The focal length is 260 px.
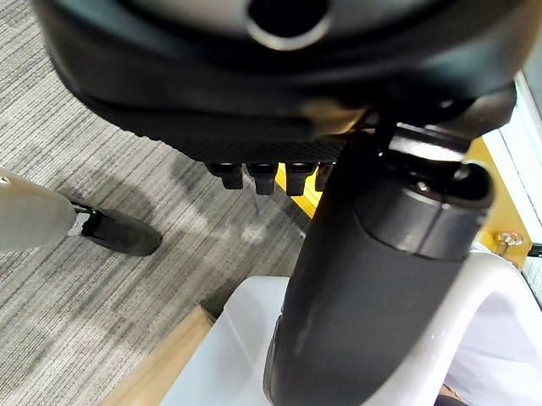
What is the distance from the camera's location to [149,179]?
22.39 inches

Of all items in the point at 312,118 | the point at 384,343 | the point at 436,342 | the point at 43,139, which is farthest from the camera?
the point at 43,139

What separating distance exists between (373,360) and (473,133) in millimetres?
73

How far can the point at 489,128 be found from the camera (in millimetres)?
61

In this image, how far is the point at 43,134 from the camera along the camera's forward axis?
513 millimetres

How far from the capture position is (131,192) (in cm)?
55.7

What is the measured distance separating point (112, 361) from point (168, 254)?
0.237 m

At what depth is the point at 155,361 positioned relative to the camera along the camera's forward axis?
1.629ft

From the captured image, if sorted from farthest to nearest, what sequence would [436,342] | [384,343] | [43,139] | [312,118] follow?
[43,139] > [436,342] > [384,343] > [312,118]

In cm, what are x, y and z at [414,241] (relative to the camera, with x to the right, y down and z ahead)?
(3.2, 0.6, 6.3)

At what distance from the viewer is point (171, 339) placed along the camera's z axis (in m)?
0.520

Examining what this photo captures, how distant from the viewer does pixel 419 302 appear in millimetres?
74

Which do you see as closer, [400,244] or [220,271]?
[400,244]

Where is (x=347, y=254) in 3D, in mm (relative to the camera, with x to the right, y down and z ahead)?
(18, 10, 69)

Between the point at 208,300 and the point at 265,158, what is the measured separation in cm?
57.8

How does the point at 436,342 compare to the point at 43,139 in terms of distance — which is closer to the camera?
the point at 436,342

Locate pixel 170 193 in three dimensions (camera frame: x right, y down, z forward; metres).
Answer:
(-0.249, -0.052, 0.582)

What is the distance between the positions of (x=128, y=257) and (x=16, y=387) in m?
0.306

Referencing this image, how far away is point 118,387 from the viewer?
497mm

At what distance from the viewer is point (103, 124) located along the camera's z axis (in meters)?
0.545

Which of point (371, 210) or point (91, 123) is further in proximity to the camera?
point (91, 123)

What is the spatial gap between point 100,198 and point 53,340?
0.940ft
